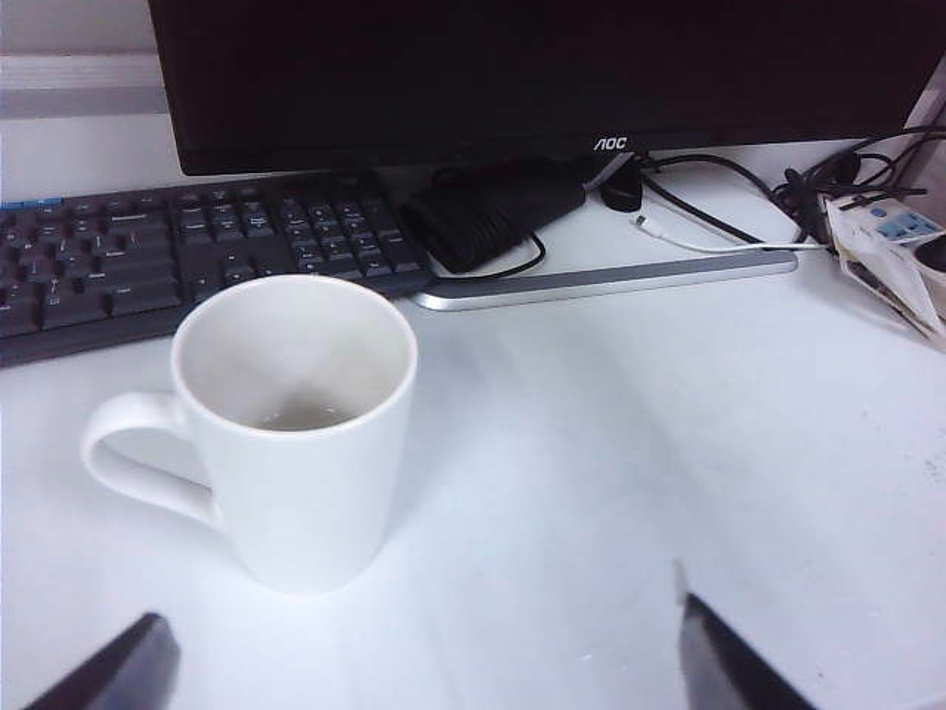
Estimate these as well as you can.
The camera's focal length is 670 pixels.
Prompt: Is 9 cm more than the distance from the fingertips to the white cup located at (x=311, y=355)?
Response: No.

Prompt: What's the approach-axis offset to the keyboard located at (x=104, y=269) from the fingertips (cm)?
Response: 30.4

Prompt: is the keyboard on the gripper's right side
Response: No.

